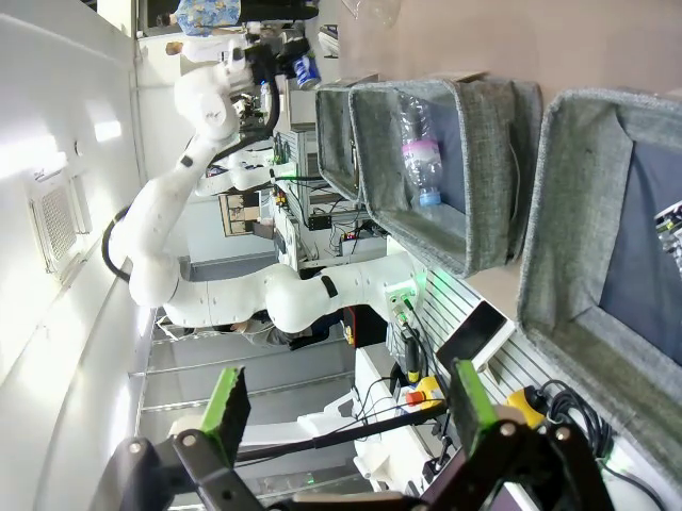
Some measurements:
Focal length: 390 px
Query: Determine the distance from the basket located at [565, 192] to the spot at pixel [65, 159].
A) 11.3 ft
B) 5.6 ft
Result: A) 11.3 ft
Query: Determine the distance from the spot at pixel [313, 196] to the spot at pixel [39, 427].
A) 7.5 ft
B) 4.3 ft
Result: A) 7.5 ft
Query: Determine the distance from the spot at pixel [48, 44] to the spot at pixel [514, 286].
A) 5.8 ft
B) 11.7 ft
Result: B) 11.7 ft
Query: Determine the distance from the spot at pixel [167, 346] to the spot at pixel [293, 48].
A) 19.7 ft
B) 13.4 ft
Result: B) 13.4 ft
Query: depth of the basket located at [565, 192]
A) 1.4 ft
B) 2.8 ft
C) 2.0 ft
D) 1.0 ft
Result: D) 1.0 ft
Query: Find which of the spot at pixel [39, 427] and the spot at pixel [48, 44] lies farther from the camera.
A) the spot at pixel [48, 44]
B) the spot at pixel [39, 427]
Result: A) the spot at pixel [48, 44]
Query: Estimate the distance between the camera and the spot at pixel [313, 196].
A) 7.8 ft
B) 5.1 ft
Result: A) 7.8 ft
Query: Is the distance from the camera to the spot at pixel [293, 48] smaller than the distance from the camera to the spot at pixel [514, 286]?
A) Yes
B) No
Result: B) No
